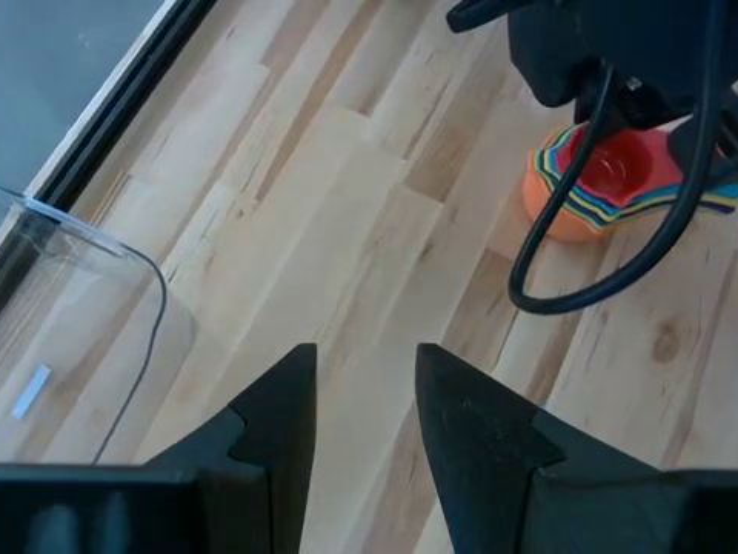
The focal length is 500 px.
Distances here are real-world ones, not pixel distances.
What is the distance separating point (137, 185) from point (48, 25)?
1.50m

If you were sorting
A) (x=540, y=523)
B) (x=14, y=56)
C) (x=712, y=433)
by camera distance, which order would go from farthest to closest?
(x=14, y=56) > (x=712, y=433) > (x=540, y=523)

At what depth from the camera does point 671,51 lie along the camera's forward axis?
0.18 meters

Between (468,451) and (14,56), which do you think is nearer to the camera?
(468,451)

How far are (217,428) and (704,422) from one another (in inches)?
16.58

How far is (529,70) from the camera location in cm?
24.8

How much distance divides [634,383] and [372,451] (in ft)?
0.66

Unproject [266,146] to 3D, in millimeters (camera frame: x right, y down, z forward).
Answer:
(-88, -111, 422)

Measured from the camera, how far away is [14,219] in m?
0.38

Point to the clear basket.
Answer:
(63,308)

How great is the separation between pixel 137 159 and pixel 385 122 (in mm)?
215

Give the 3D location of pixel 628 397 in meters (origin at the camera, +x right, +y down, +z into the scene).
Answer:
(0.191, 0.090, 0.383)

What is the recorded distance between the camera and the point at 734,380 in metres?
0.39

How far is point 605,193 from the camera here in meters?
0.36

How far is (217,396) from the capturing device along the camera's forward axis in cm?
36.4

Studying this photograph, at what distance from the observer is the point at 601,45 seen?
188mm

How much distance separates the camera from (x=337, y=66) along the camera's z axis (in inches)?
17.62

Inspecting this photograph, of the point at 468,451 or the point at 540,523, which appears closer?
the point at 540,523
